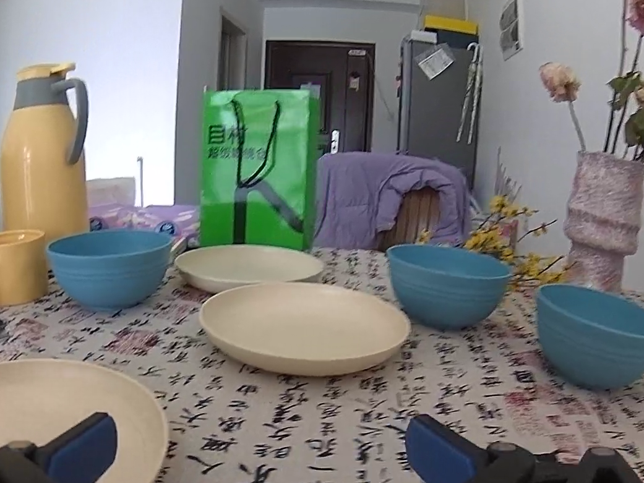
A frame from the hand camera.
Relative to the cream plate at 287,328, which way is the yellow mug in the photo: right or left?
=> left
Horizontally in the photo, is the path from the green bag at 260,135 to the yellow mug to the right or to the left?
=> left
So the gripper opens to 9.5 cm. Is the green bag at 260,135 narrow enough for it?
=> no
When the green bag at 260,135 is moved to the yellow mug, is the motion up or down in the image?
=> down
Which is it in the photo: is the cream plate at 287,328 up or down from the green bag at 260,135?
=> down
